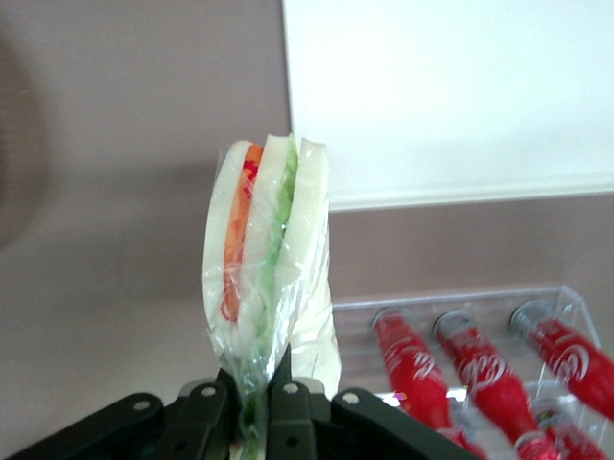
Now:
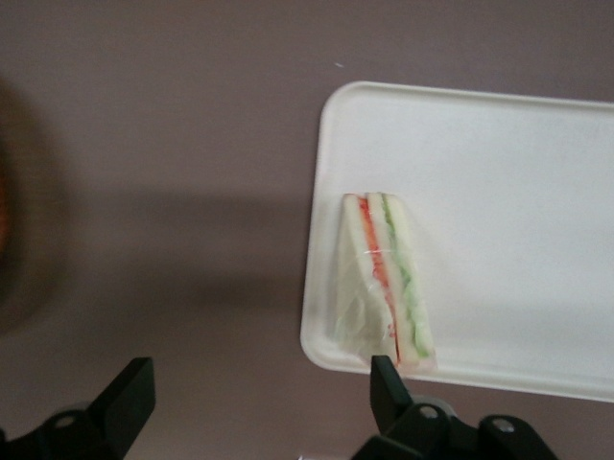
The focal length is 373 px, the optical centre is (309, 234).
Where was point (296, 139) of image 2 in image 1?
out of view
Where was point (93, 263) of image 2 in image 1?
[74, 156]
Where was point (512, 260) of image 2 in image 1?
[481, 75]
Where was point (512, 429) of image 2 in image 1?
on the gripper
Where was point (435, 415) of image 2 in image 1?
on the gripper
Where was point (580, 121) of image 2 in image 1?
out of view
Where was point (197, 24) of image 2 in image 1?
out of view
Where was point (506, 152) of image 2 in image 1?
out of view
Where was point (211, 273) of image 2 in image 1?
[195, 144]
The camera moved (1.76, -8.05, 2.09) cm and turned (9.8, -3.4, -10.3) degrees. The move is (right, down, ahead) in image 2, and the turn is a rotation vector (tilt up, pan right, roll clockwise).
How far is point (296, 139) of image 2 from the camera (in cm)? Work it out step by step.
Match in image 1: out of view, so can't triangulate
Depth ≈ 33.2 cm
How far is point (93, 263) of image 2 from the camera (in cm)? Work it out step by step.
Match in image 1: (74, 156)
Lens distortion: small
With the camera's turn undone = (74, 156) rotated by (-9.8, 3.4, 10.3) degrees = (121, 186)
Parallax in y = 186 − 263 = -77 px
Pixels from centre = 186 − 234 = -48 px
Depth = (focal length × move down − pixels from centre × move ahead) / parallax = (373 × (-8.05) − (-48) × 2.09) / (-77) = (-3002.65 − (-100.32)) / (-77) = -2902.33 / (-77) = 37.7 cm
